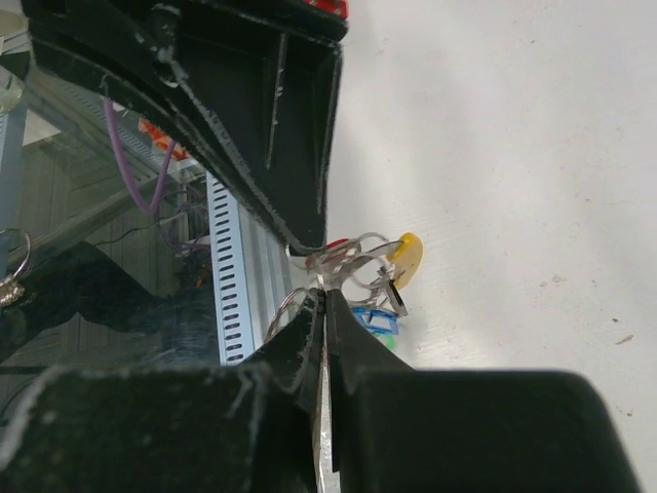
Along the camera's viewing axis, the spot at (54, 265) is 505 millimetres out.
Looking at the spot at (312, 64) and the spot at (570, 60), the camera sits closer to the spot at (312, 64).
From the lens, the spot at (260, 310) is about 412 millimetres away.
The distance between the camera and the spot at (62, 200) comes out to 542 millimetres.
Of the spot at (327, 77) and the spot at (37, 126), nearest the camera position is the spot at (327, 77).
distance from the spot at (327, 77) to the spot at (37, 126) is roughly 693 millimetres
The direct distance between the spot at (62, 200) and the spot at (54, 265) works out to 96 millimetres.
